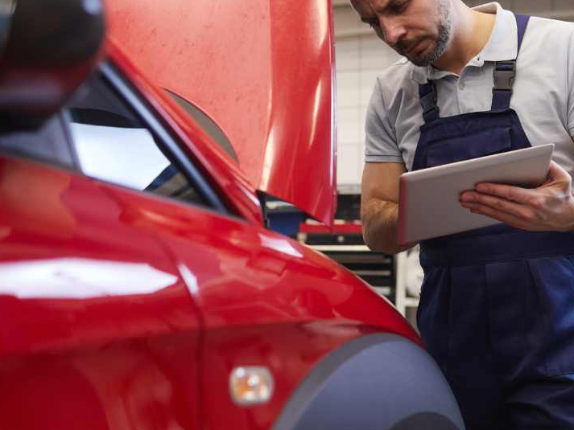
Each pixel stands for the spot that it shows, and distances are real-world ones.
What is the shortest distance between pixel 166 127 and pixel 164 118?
1 cm

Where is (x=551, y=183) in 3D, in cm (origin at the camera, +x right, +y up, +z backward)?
(47, 6, -144)

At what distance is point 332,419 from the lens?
88cm

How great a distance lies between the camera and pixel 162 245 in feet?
2.40

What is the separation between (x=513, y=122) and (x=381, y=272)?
2.80 meters

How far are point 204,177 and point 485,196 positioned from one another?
65 centimetres

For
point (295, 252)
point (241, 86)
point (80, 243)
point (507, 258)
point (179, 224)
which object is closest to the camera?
point (80, 243)

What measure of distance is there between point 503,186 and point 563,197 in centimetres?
12

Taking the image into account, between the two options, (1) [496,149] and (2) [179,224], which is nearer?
(2) [179,224]

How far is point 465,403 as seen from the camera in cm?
165

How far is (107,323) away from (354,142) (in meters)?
4.89

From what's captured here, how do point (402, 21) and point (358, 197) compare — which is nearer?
point (402, 21)

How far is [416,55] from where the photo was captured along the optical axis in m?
1.73

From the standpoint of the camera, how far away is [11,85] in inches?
20.3

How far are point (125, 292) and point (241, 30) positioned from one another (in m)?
0.72

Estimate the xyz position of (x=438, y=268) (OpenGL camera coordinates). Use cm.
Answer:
(32, -11, -172)

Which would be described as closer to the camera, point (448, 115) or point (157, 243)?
point (157, 243)

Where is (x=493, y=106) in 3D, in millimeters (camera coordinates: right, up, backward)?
(426, 224, -1670)

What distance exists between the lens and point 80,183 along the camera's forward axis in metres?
0.71

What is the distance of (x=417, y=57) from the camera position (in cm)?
174

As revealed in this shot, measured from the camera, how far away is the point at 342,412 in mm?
905

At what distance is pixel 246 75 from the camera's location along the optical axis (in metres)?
1.24

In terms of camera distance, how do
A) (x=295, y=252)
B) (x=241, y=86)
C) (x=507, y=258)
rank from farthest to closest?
(x=507, y=258), (x=241, y=86), (x=295, y=252)
